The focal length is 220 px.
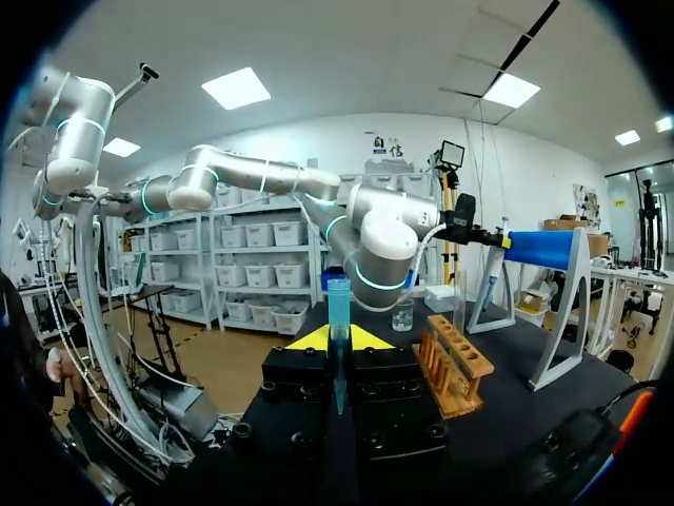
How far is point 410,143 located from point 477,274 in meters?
1.852

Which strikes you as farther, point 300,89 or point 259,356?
point 300,89

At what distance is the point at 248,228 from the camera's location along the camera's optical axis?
7.202 ft

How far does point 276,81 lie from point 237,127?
112.2 cm

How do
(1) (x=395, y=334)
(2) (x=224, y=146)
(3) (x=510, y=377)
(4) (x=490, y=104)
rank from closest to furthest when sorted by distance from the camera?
(3) (x=510, y=377)
(1) (x=395, y=334)
(4) (x=490, y=104)
(2) (x=224, y=146)

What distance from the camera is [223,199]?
2.156 metres

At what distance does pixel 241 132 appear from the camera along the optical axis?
2663 millimetres

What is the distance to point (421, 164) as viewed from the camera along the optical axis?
2.470 meters

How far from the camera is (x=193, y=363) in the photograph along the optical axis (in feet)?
4.677

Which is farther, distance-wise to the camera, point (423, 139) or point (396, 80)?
point (423, 139)

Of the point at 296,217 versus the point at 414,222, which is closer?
the point at 414,222

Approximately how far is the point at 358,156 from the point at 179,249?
8.157 ft

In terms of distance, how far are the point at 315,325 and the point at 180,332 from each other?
2.380 m

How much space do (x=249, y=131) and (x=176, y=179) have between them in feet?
8.995

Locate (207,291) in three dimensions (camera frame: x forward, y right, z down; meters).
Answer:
(2.435, -1.708, 0.579)

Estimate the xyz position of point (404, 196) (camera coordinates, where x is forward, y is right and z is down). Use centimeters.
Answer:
(43.7, 13.0, -10.2)

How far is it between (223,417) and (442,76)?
3346 mm

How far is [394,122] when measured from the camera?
8.156 feet

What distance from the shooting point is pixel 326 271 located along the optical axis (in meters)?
2.288

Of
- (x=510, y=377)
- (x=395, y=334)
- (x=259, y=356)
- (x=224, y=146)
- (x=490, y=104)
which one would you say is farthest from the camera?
(x=224, y=146)

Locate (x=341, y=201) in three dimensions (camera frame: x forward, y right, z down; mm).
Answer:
(1999, 1, -403)

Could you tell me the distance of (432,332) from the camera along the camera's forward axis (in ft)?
1.768

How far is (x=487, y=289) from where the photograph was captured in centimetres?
47.6
